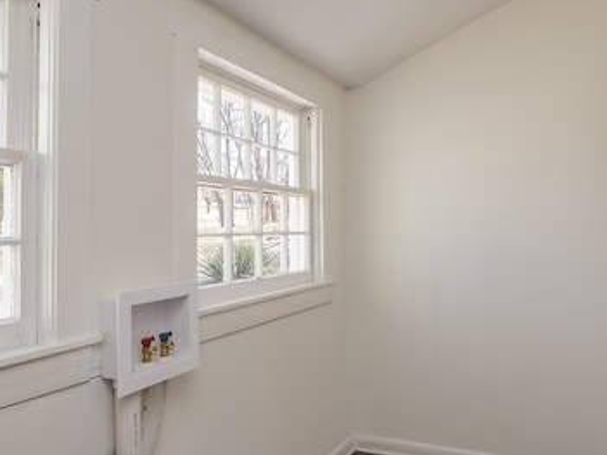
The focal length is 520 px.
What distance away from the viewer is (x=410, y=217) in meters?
2.94

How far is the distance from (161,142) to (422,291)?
1736 millimetres

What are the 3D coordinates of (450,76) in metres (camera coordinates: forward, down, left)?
(2.82, -0.83, -0.82)

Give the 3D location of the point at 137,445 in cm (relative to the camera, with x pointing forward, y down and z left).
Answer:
(161, 64, 48)

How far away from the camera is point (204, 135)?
2.10m

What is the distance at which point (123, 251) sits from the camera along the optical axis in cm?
163

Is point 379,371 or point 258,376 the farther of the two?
point 379,371

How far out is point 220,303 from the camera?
6.90 ft

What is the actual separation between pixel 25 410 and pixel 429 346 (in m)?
2.09

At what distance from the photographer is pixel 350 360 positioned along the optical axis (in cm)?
313

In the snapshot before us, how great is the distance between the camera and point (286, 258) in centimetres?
270

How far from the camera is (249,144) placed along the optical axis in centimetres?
237

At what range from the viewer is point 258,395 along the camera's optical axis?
2267 mm

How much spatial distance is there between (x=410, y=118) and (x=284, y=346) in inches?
56.9

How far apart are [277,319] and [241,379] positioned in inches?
13.4

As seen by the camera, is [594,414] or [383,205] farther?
[383,205]

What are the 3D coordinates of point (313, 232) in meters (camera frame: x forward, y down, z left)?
(2.86, 0.03, -0.06)

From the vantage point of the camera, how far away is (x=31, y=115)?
4.66 feet

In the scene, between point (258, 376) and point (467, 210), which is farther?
point (467, 210)

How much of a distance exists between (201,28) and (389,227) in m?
1.56

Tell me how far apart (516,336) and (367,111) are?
1.51 metres
